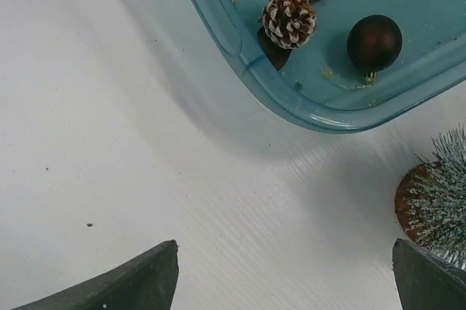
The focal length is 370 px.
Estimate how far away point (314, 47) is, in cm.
33.7
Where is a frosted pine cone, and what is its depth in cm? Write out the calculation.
Location: (289, 13)
Edge pixels: (261, 18), (315, 18)
Size in the image = 315 - 261 = 54 px
True size ~ 4.4 cm
Distance = focal length * true size / size in the image = 370 * 4.4 / 54 = 30.1 cm
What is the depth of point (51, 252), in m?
0.27
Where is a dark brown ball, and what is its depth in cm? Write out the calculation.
Location: (374, 41)
Edge pixels: (350, 59), (398, 27)
Size in the image = sqrt((398 - 350)**2 + (59 - 27)**2) = 58 px
True size ~ 4.7 cm
Distance = focal length * true size / size in the image = 370 * 4.7 / 58 = 30.0 cm
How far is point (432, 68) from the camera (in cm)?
37.3
